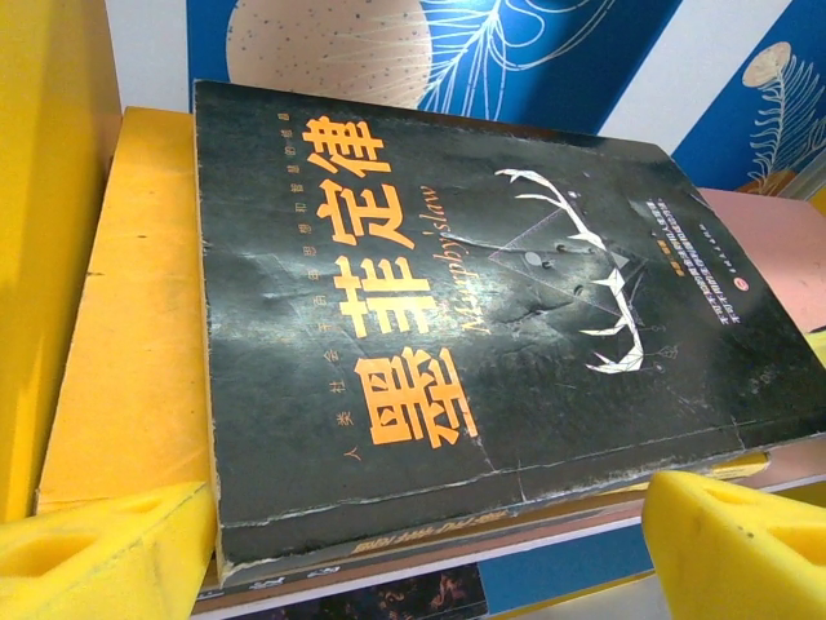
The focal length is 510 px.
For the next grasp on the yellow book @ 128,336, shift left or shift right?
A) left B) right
A
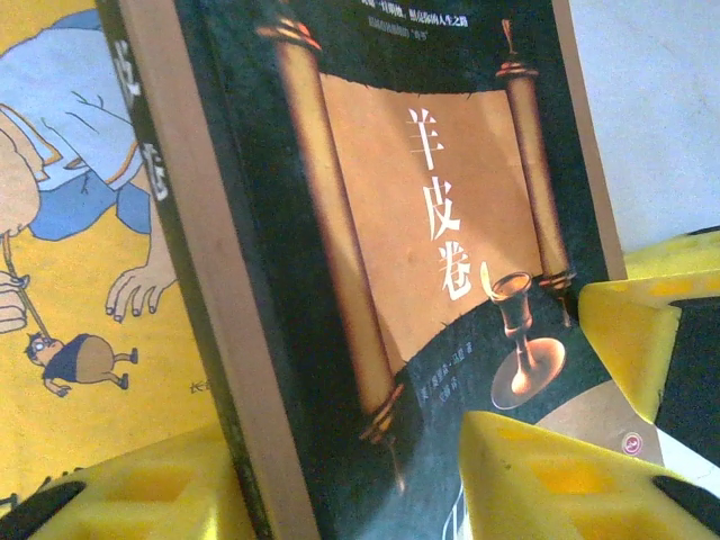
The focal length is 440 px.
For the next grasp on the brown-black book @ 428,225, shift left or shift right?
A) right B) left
A
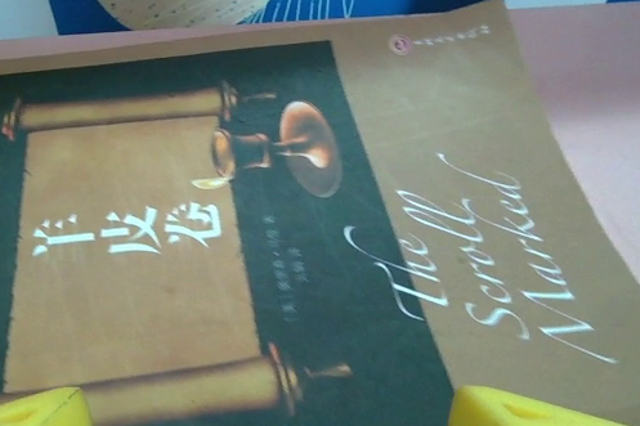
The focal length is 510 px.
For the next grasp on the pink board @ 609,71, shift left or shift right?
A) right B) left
A
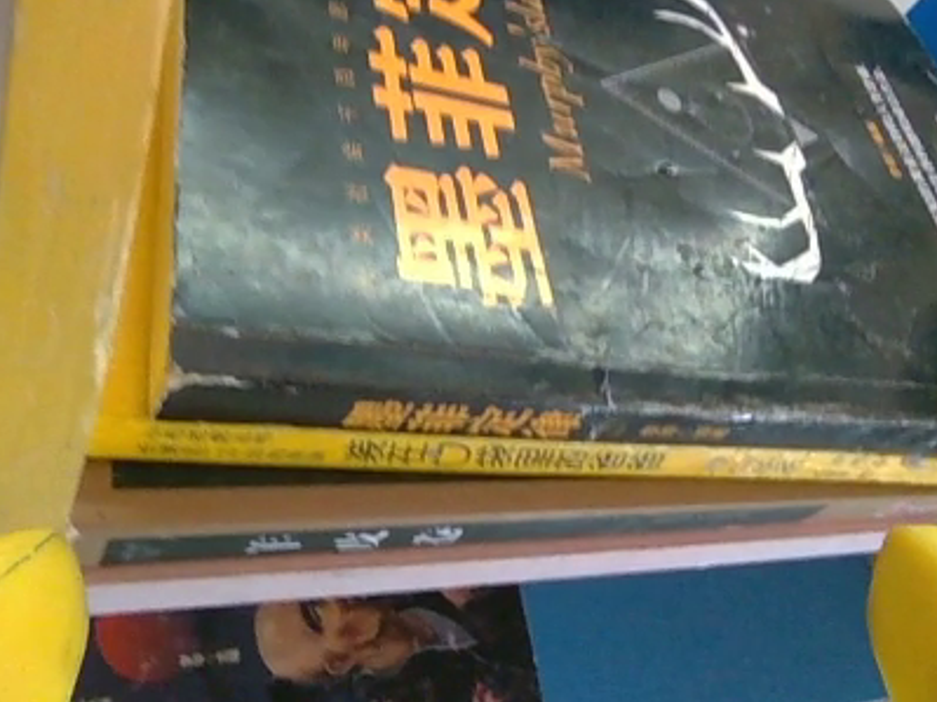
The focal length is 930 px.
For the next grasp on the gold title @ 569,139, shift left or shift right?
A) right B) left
A
